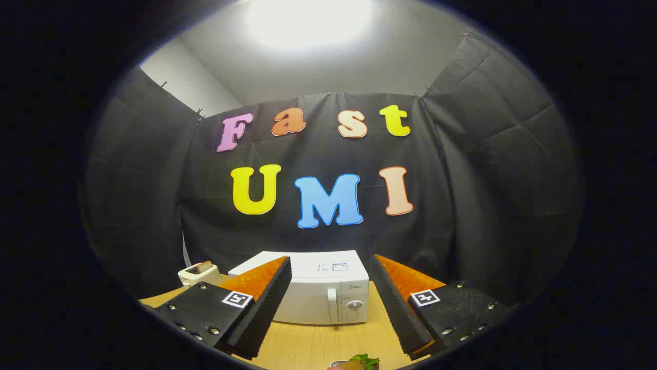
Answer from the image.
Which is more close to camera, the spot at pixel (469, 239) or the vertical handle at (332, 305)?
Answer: The vertical handle at (332, 305)
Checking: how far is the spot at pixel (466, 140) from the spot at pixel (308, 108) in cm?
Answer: 100.4 centimetres
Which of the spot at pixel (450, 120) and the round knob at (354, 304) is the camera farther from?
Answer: The spot at pixel (450, 120)
